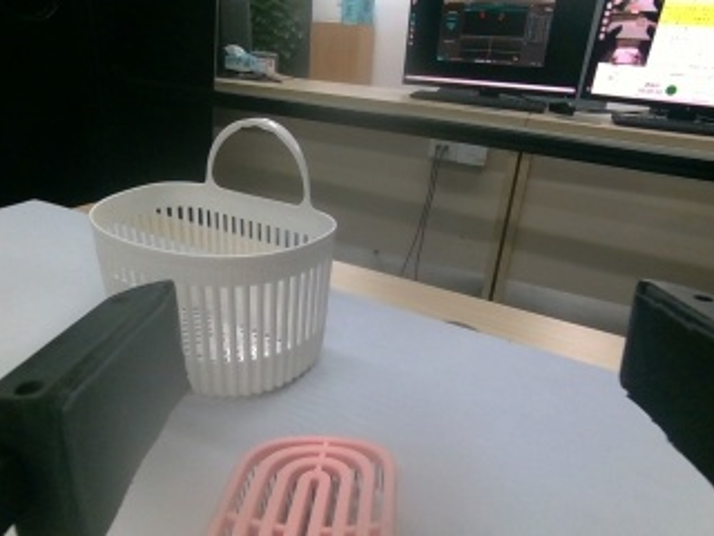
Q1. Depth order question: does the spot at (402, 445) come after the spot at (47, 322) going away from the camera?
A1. no

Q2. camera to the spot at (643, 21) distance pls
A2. ~4.5ft

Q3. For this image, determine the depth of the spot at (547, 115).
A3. ~4.6ft

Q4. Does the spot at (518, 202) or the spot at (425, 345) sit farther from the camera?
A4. the spot at (518, 202)

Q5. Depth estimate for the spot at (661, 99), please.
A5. ~4.6ft

